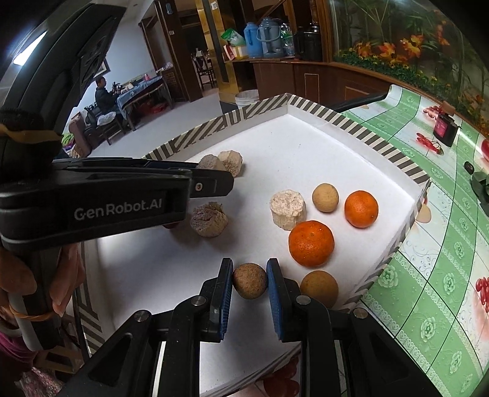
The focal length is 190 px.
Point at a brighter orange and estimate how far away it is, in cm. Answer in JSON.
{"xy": [311, 240], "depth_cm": 11.7}
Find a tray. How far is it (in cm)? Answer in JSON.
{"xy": [294, 143], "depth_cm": 21.5}
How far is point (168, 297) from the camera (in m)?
0.13
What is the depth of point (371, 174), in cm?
17.3
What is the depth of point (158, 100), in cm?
291.3
